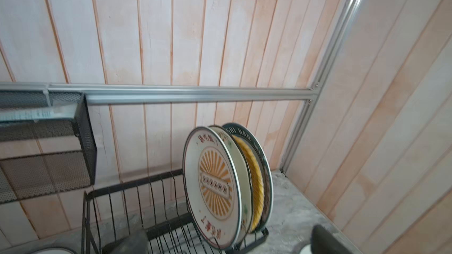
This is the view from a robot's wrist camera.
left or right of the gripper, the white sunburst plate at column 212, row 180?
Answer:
left
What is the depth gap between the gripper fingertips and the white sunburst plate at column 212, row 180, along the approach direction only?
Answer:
7.7 in
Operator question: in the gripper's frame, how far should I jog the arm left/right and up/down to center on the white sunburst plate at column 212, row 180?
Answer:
left 1.0 in / down 5.1 in
